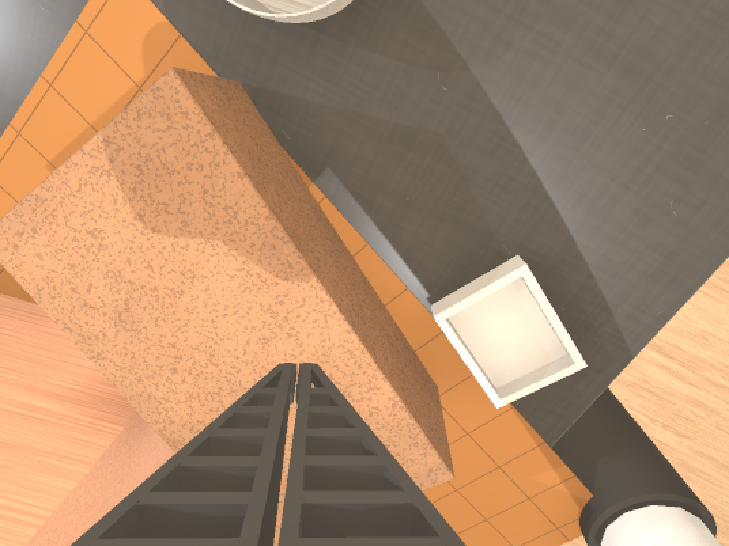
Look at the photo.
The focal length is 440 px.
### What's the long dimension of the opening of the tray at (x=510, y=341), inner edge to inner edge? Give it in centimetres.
7 centimetres

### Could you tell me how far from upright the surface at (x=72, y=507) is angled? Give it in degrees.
0 degrees

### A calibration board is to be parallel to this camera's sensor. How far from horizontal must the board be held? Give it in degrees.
19 degrees

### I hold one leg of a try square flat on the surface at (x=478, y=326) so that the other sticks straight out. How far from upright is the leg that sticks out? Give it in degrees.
0 degrees

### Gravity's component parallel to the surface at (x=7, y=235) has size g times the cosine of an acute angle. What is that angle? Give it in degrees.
90 degrees

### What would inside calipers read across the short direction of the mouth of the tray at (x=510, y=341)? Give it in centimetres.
5 centimetres

